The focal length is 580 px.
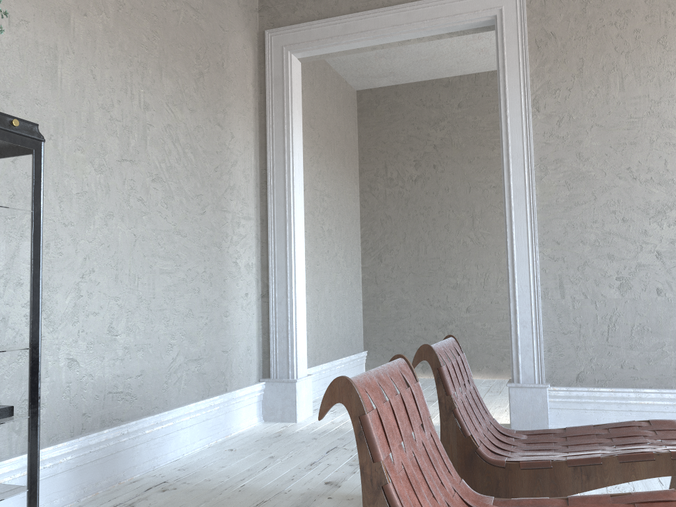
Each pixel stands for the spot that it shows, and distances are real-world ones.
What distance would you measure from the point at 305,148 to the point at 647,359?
3.30 metres

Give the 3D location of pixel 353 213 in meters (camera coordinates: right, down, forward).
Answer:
(-0.11, -0.45, 6.52)

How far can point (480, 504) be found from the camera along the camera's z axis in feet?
5.19

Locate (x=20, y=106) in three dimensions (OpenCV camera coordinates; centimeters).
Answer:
(-146, -63, 250)

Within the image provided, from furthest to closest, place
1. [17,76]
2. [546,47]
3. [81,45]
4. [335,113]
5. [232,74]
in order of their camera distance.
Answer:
[335,113]
[232,74]
[546,47]
[81,45]
[17,76]

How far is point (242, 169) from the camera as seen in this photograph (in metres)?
4.25

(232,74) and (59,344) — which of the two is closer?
(59,344)

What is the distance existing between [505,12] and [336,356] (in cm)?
347

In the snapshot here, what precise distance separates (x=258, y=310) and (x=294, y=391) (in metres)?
0.65

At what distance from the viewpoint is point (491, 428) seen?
7.61 ft

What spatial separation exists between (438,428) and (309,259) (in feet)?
6.67

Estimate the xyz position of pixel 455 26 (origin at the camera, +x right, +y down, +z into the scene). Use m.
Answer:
(0.64, -1.59, 4.09)

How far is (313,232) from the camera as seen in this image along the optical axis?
5.43 m

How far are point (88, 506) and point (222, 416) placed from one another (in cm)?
125

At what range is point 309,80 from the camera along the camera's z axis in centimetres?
553

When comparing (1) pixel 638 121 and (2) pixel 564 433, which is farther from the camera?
(1) pixel 638 121

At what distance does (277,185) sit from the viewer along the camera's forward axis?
4415 mm

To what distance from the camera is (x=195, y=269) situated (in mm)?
3632

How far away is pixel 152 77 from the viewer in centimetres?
334

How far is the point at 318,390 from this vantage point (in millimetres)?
5310

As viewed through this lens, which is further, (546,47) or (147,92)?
(546,47)

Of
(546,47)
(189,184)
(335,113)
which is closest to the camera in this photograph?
(189,184)

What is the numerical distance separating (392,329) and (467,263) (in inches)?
43.7
